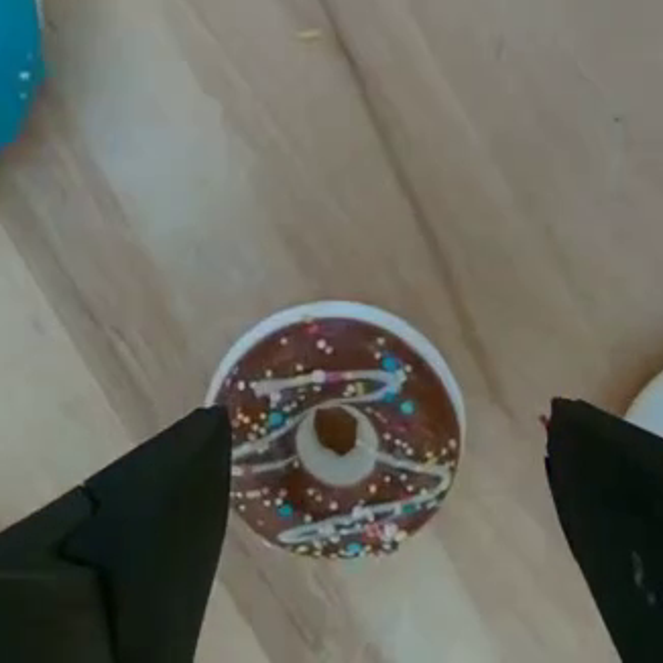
(1) Camera-frame coordinates of the small brown donut (x right, y down, z forward), in mm?
Solution: 3, 23, 121
